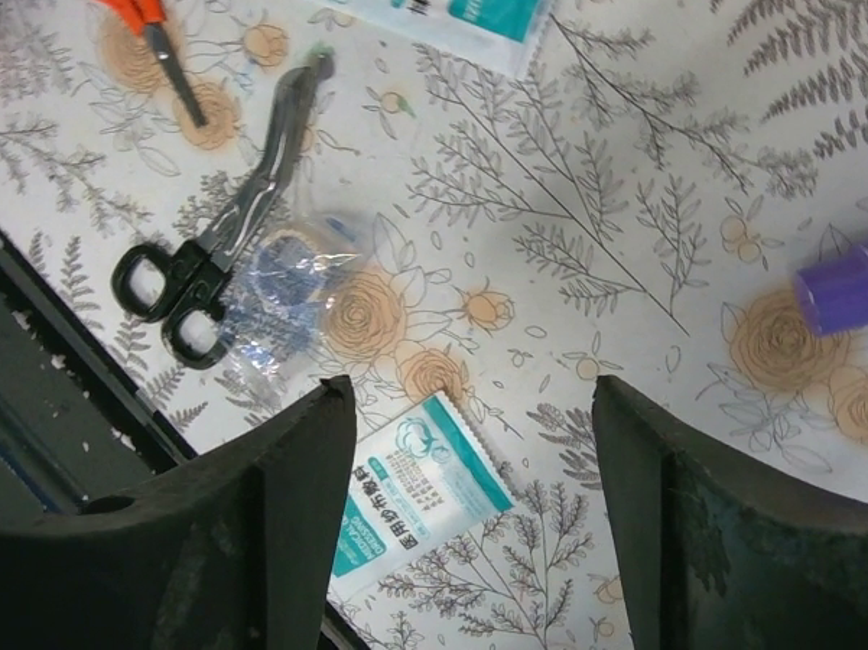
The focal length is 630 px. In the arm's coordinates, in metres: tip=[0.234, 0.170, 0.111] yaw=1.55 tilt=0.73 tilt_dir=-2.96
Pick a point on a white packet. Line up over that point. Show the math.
White packet: at (426, 490)
Where the gripper would land: (524, 312)
Offset right in the picture ≈ -0.042 m
Offset up in the picture ≈ -0.079 m
Picture right, in the arm's axes = (cos(yaw), sin(yaw)) = (cos(1.55), sin(1.55)) = (0.021, 1.000)
Picture up, in the arm's axes = (-sin(yaw), cos(yaw)) = (-1.000, 0.021)
Move = offset right · picture right + offset up · picture up = -0.042 · (0.021, 1.000) + (-0.079) · (-1.000, 0.021) = (0.078, -0.044) m
New position = tip + move = (0.234, 0.170) + (0.078, -0.044) = (0.312, 0.126) m
Distance to move = √(0.078² + (-0.044)²) = 0.090 m
Lined up to begin with (within 0.02 m)? 0.090 ≥ 0.02, so no
